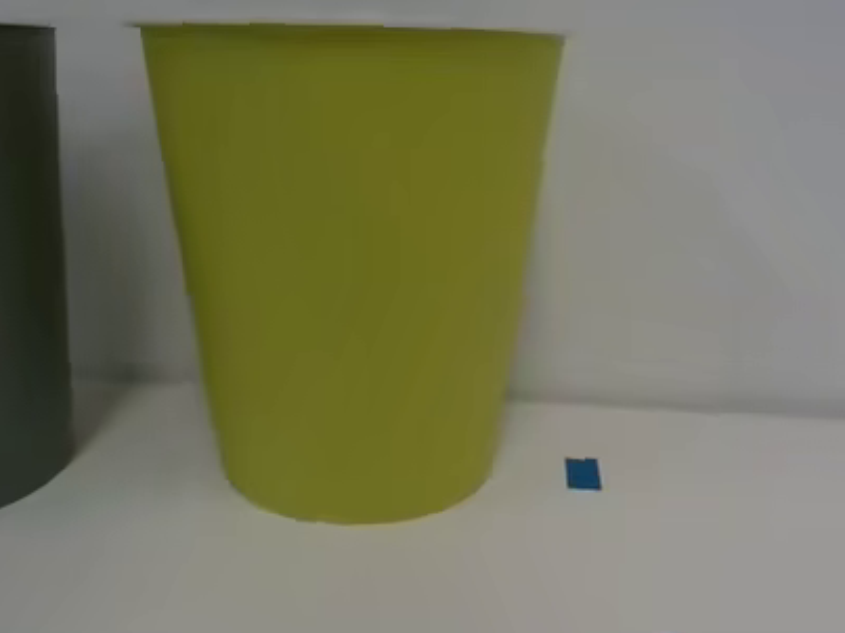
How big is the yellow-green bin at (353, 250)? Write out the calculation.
Real size ≈ 22.5 cm
Opposite edges: (343, 520), (352, 25)
Size in the image = √((352 − 343)² + (520 − 25)²) = 495 px
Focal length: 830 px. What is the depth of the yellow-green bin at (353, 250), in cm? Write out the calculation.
Distance = focal length × real size / size in the image = 830 × 22.5 / 495 = 37.7 cm
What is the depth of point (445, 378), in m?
0.392
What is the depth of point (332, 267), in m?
0.352
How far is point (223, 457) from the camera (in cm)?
45.1
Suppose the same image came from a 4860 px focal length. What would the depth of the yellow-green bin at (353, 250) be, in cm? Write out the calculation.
Distance = focal length × real size / size in the image = 4860 × 22.5 / 495 = 220.9 cm
